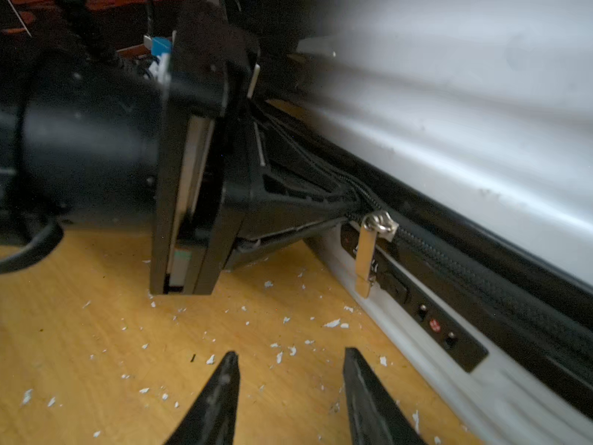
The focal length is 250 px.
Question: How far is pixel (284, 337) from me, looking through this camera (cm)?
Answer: 21.1

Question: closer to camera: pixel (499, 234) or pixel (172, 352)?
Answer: pixel (499, 234)

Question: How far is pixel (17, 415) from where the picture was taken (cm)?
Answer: 18.5

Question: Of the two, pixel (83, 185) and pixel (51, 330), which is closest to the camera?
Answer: pixel (83, 185)

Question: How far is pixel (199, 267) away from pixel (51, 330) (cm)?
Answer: 25.7

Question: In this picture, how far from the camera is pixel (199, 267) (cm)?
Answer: 9.9

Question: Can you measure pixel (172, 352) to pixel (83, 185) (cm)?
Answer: 18.4

